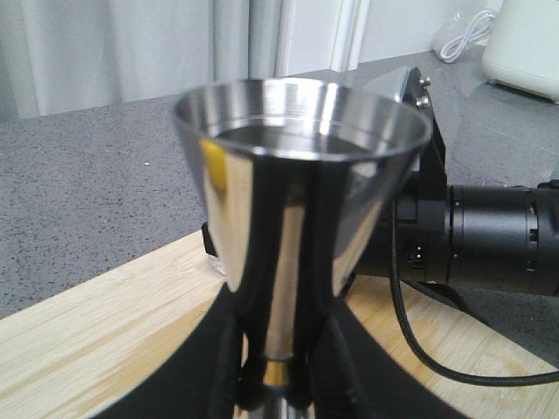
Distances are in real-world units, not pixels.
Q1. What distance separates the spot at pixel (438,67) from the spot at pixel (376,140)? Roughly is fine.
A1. It's about 90 cm.

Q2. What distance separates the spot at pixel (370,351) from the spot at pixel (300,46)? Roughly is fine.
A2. It's about 72 cm.

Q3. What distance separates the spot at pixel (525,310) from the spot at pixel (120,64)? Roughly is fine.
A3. It's about 53 cm.

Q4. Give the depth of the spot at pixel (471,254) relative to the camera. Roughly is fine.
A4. The spot at pixel (471,254) sits about 22 cm away.

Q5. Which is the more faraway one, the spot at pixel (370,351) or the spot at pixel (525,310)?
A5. Farther: the spot at pixel (525,310)

